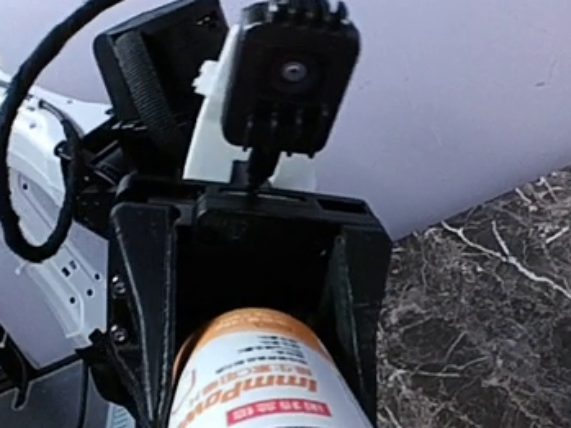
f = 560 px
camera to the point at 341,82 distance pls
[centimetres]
Depth: 16.7 cm.
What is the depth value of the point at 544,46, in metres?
Approximately 0.718 m.
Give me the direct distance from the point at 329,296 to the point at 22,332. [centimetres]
Approximately 70.0 cm.
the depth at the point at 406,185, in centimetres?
I'd say 75.9 cm.
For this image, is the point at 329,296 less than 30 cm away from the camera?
Yes
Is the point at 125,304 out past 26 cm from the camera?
No
